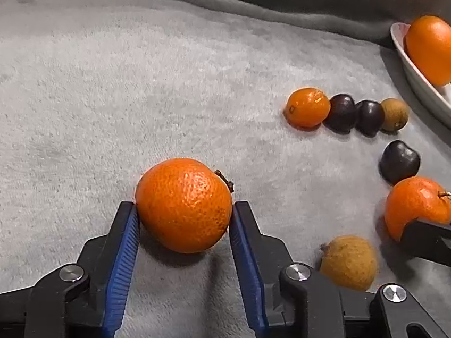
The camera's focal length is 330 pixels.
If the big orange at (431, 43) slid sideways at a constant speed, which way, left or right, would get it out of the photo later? left
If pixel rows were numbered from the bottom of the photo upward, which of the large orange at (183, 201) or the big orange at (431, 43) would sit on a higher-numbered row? the big orange
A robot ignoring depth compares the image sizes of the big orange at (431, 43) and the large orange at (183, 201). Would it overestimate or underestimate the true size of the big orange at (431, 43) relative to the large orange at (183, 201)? underestimate
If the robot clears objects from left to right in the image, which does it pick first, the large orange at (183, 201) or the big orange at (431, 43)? the large orange
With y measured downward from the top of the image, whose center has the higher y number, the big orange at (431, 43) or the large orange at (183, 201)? the large orange
